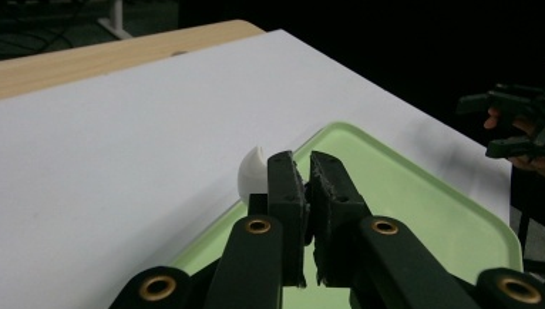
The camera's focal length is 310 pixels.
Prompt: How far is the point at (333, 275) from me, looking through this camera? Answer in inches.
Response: 3.0 in

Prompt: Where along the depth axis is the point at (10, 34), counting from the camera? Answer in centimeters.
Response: 148.8 cm

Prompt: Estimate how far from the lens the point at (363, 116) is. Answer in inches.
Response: 19.3 in

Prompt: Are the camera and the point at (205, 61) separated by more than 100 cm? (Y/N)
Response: N

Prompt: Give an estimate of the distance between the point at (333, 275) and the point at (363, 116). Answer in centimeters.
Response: 44.4 cm

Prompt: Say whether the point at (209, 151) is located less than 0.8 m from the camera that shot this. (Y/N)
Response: Y

